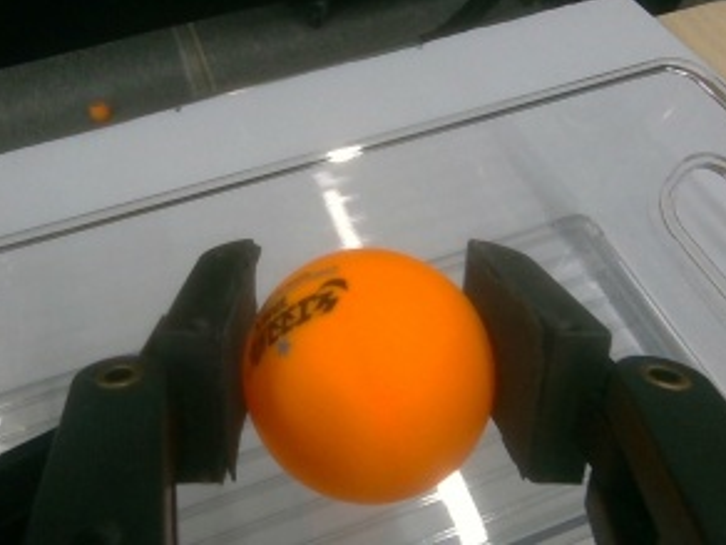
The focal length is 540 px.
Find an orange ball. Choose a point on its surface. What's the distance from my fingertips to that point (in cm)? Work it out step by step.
Where the fingertips would meet: at (355, 277), depth ~ 11.2 cm
Orange ball: at (369, 372), depth ~ 7.1 cm
Ahead = object depth - fingertip depth = 7.1 - 11.2 = -4.1 cm
Right of the fingertips ~ -0.1 cm
Down from the fingertips ~ 1.0 cm
Total distance = sqrt(ahead**2 + right**2 + down**2) = sqrt((-4.1)**2 + (-0.1)**2 + 1.0**2) = 4.2 cm
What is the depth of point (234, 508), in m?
0.162
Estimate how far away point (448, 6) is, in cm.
132.1
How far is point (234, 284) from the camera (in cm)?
8.4
